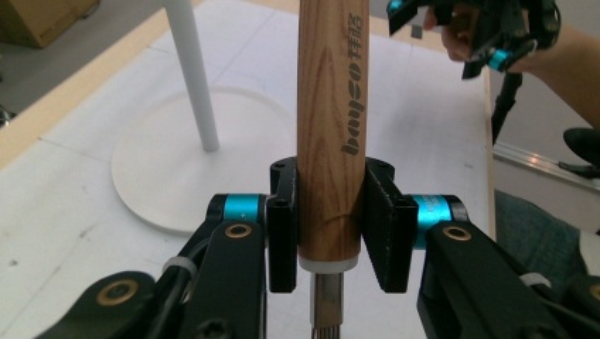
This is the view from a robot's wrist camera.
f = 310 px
Operator: Guess how far point (102, 212) is from the lens. Report lengths in millimetres. Reply in plain English.
Robot: Point (102, 212) has a depth from the camera of 301 millimeters.
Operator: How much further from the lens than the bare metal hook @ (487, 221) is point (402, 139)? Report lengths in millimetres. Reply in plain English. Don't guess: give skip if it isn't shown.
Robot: skip
Operator: how far away is the wooden handle from the camera in this shot
Report lengths in millimetres. Reply in plain English. Don't guess: give skip if it isn't shown.
Robot: The wooden handle lies at roughly 80 millimeters from the camera.
Operator: Tell me the distance between point (98, 26) and point (306, 195). Report lengths in millimetres. Reply in plain English.
Robot: Point (98, 26) and point (306, 195) sit about 1885 millimeters from each other.
